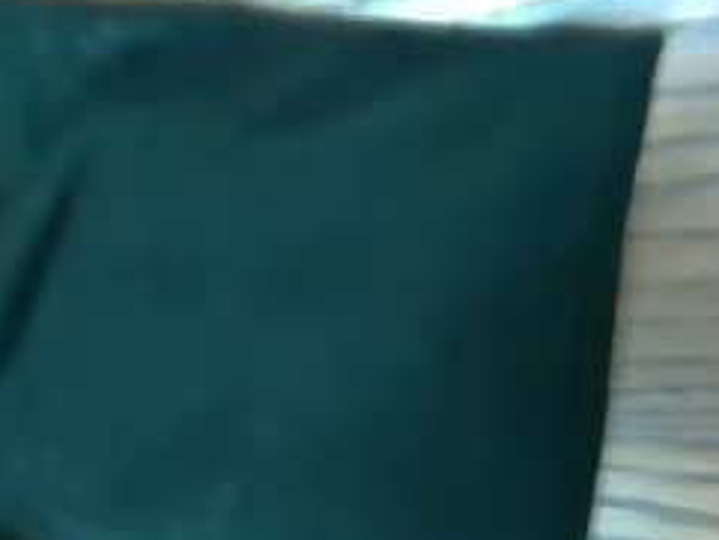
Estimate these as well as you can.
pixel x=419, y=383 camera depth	21.5 centimetres.
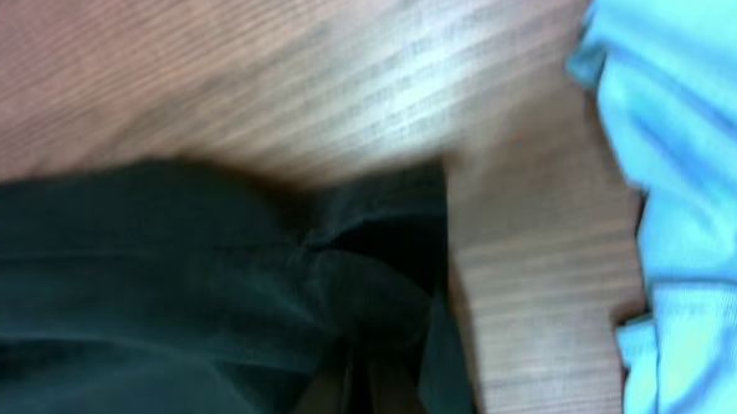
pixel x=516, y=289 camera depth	19.1 centimetres.
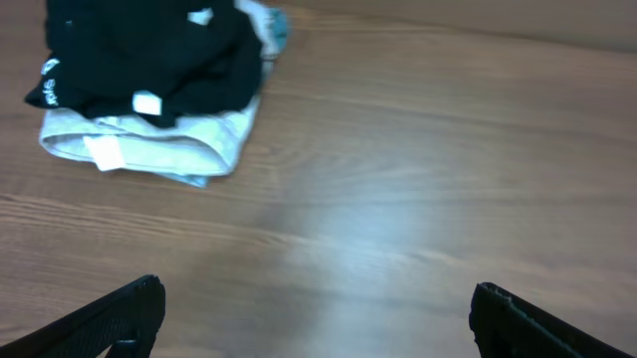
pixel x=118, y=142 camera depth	41.0 centimetres.
